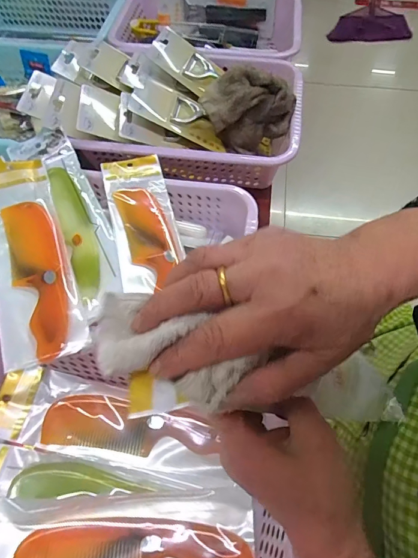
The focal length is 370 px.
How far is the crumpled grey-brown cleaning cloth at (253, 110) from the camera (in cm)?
53.1
